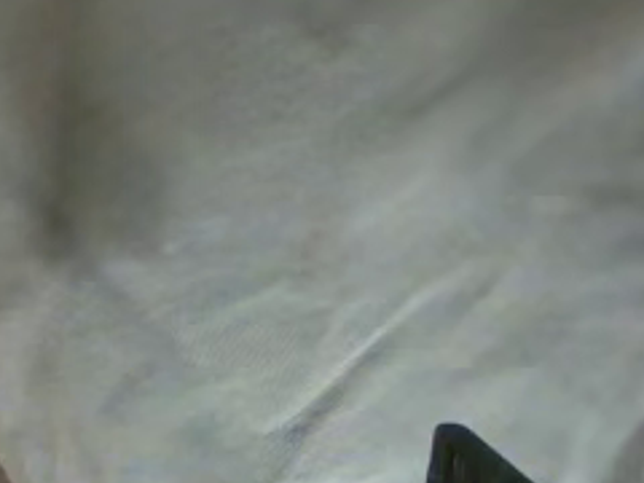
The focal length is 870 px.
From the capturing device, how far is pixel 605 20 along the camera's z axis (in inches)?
6.98

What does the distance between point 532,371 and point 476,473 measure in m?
0.128

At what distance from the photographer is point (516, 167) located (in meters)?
0.184

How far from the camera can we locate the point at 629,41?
18.1 centimetres

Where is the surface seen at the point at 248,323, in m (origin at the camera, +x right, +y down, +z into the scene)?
(-0.015, 0.016, 0.174)

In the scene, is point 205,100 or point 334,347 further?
point 334,347

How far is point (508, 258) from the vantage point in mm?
193

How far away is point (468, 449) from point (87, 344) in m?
0.095

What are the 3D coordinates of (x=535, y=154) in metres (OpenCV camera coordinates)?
(0.043, -0.018, 0.184)

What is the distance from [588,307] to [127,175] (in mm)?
111

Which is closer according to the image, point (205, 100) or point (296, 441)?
point (205, 100)

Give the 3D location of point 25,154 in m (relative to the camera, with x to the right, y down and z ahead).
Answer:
(-0.051, -0.015, 0.145)

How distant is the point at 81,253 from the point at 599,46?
11.0cm

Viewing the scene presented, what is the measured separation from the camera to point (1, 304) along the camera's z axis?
154 mm

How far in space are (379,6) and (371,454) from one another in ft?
0.323

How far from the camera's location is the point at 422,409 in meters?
0.199

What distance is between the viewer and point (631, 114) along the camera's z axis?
0.621 ft

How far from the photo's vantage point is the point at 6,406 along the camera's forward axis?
16.2 cm

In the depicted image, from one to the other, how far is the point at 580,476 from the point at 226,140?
129 mm

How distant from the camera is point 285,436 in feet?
0.620
